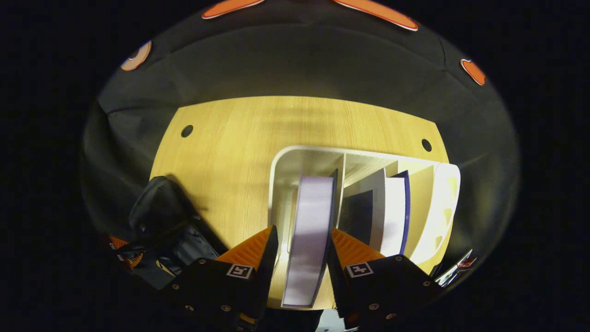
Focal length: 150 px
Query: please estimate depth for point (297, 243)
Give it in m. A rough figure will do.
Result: 0.12 metres
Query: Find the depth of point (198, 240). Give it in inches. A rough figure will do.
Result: 10 inches
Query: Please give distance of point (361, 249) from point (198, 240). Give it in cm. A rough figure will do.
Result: 36 centimetres
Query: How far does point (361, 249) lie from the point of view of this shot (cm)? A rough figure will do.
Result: 9 centimetres
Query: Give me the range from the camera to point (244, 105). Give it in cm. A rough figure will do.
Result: 41 centimetres
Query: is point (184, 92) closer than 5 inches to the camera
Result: no
